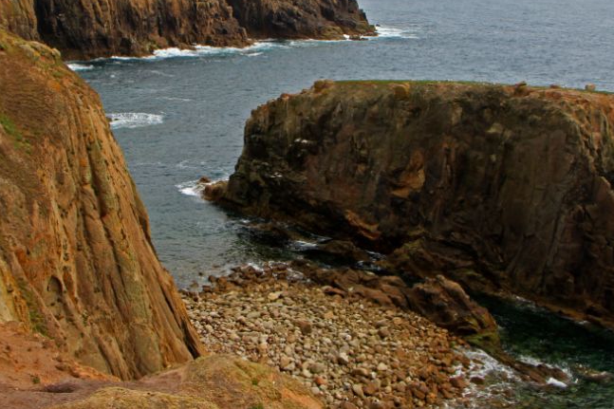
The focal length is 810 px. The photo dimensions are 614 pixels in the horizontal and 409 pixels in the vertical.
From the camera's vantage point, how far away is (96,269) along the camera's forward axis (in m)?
29.9

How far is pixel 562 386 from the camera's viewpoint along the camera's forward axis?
128 feet

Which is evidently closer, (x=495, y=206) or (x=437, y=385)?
(x=437, y=385)

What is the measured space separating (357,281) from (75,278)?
2299cm

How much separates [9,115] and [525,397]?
25506 mm

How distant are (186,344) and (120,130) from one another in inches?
1886

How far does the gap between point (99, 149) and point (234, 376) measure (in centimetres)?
1664

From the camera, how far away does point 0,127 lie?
28.4m

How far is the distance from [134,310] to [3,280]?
6.92 metres

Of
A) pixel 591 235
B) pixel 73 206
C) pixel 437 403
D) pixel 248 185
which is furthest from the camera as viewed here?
pixel 248 185

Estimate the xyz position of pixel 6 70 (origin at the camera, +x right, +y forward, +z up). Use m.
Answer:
(-12.14, 31.75, 5.38)

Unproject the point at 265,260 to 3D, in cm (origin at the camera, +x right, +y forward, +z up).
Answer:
(-272, 5254, -357)

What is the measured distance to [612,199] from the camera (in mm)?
48442

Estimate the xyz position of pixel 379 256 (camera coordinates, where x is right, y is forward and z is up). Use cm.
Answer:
(480, 5486, -344)

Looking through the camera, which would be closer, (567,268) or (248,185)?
(567,268)

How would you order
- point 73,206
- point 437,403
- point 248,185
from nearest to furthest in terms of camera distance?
point 73,206 → point 437,403 → point 248,185

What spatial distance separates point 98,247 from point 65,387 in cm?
1234

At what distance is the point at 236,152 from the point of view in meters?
73.8

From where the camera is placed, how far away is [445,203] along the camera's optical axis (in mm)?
53857

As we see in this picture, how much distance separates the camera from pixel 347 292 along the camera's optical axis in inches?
1848

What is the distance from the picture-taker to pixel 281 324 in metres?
42.5

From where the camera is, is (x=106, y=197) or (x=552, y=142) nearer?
(x=106, y=197)

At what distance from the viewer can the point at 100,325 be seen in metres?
28.5
